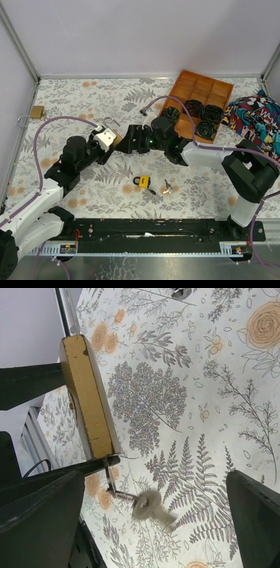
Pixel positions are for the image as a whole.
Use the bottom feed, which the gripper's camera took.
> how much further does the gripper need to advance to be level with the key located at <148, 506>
The key located at <148, 506> is 7.0 cm ahead.
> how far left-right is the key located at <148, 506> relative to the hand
Close to 0.9 cm left.
